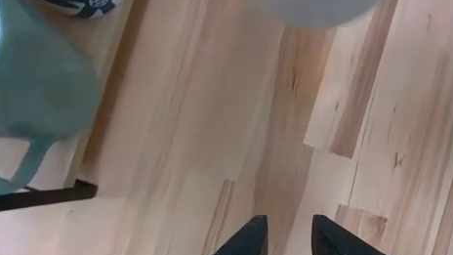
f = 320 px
**Question:** How far away along the pointing direction is the teal mug from the gripper fingertips?
**Answer:** 6.5cm in the pointing direction.

**Question:** how much left or right till im lined up with the teal mug
**Answer:** Maybe 13.0cm to the left.

**Question:** What vertical jog, in the tool frame, puts the fingertips in line with the teal mug?
**Answer:** Jog 4.4cm up.

